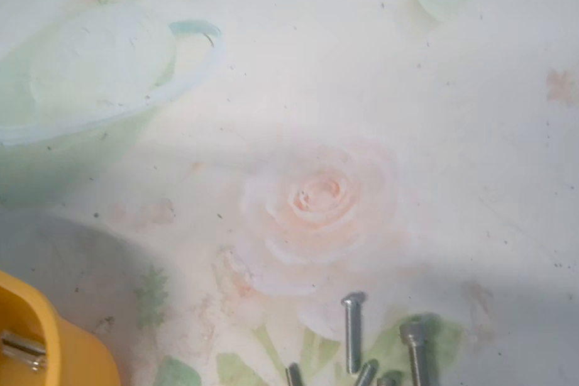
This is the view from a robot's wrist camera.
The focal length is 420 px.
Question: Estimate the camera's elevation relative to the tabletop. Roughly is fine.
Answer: About 0.21m

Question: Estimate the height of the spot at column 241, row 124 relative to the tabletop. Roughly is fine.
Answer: About 0.00m

